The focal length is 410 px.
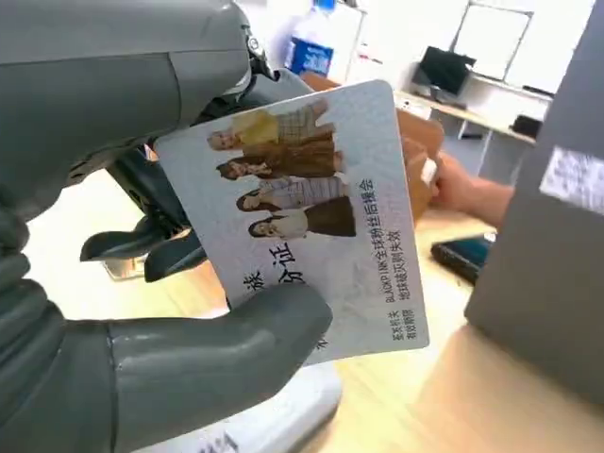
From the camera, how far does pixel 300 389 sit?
18.5 cm

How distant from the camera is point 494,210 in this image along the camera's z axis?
0.549 metres

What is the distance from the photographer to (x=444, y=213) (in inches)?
23.02

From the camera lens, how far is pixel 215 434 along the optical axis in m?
0.162

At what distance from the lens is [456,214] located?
0.588m
